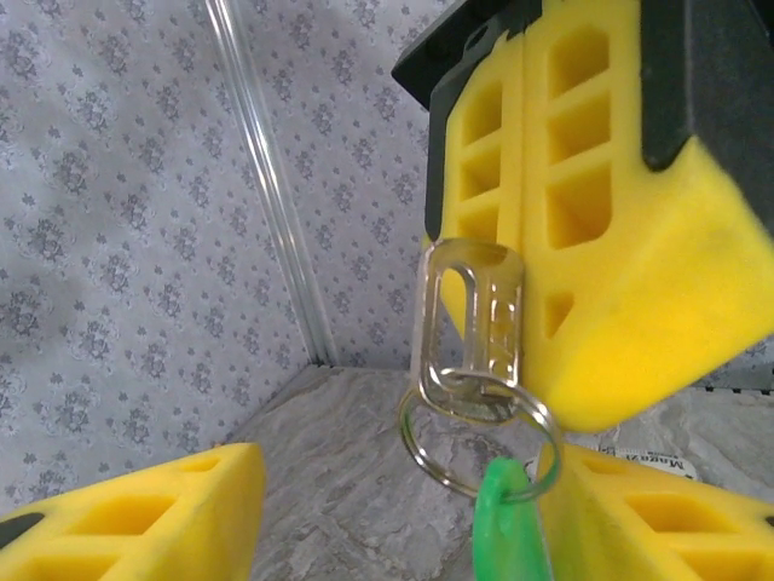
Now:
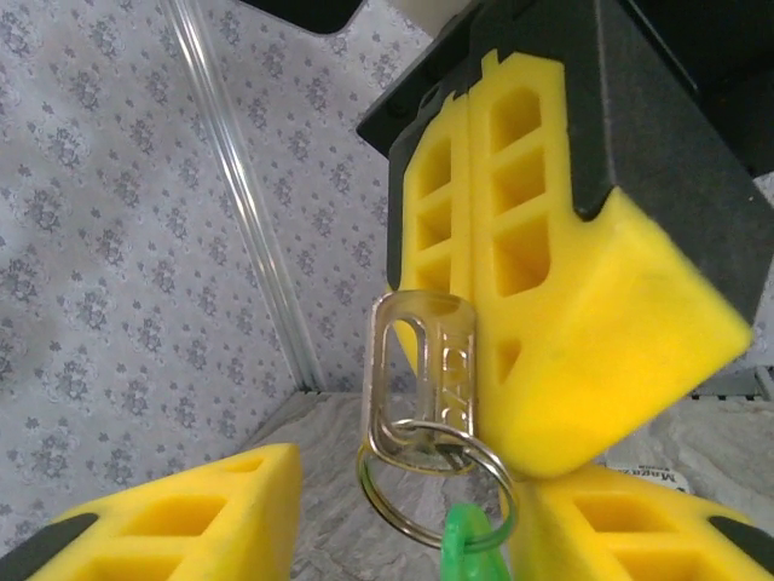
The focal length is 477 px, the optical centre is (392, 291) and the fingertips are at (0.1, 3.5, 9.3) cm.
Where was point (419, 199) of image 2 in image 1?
[463, 146]
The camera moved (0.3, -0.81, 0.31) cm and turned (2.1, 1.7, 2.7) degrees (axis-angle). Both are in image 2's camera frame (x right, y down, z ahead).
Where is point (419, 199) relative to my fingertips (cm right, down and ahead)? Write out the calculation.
In image 1: (463, 146)
Lens distortion: small
Corrected for the turn = (463, 146) rotated by (-2.1, -1.7, -2.7) degrees = (442, 163)
Shift in y = 163 - 199 = -36 px
Pixels from centre = 163 - 291 = -128 px
Depth = (focal length * move down - pixels from centre * move ahead) / shift = (477 * (-0.81) - (-128) * 0.31) / (-36) = (-386.37 - (-39.68)) / (-36) = -346.69 / (-36) = 9.6 cm
Right of the camera = (x - centre x) * depth / focal length = (419 - 392) * 9.6 / 477 = 0.5 cm
Down from the camera = (y - centre y) * depth / focal length = (199 - 291) * 9.6 / 477 = -1.9 cm
From the fingertips = (right, down, depth) - fingertips = (0.5, -1.9, 9.6) - (0.1, 3.5, 9.3) = (0.4, -5.4, 0.3) cm
If I closed now, would that point be between the fingertips? no
